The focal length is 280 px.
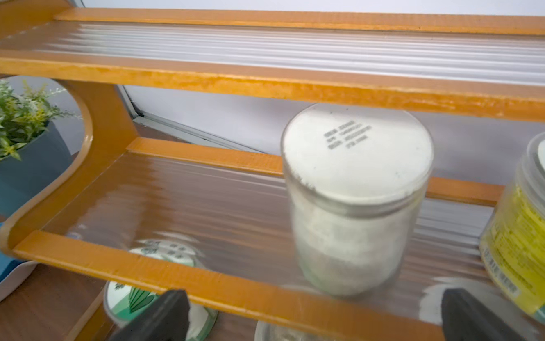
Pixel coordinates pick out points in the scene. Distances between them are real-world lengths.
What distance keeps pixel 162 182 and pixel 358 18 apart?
0.23 meters

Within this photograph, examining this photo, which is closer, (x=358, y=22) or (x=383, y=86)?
(x=383, y=86)

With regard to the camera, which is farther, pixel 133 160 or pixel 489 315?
pixel 133 160

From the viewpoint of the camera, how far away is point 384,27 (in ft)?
0.53

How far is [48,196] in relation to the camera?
27.9 cm

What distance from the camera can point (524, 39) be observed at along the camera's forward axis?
13.6cm

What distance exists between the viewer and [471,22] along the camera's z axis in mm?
150

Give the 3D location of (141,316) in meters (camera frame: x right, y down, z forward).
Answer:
(-0.040, 0.041, 0.093)

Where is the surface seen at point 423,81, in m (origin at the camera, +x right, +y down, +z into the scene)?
(0.062, -0.034, 0.105)

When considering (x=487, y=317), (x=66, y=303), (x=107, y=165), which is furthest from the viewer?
(x=66, y=303)

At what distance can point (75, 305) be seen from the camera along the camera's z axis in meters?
0.40

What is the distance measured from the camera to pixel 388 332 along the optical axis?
0.550 feet

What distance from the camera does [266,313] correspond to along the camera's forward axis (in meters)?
0.19

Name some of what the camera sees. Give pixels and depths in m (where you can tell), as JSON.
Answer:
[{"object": "white-lidded jar", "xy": [356, 195]}, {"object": "orange-brown shelf", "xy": [280, 88], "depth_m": 0.118}]

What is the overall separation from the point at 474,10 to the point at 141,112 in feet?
2.23

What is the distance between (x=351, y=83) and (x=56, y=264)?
25.9 centimetres

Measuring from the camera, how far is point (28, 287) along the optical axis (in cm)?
42.6

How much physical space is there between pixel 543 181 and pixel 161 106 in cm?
64.2
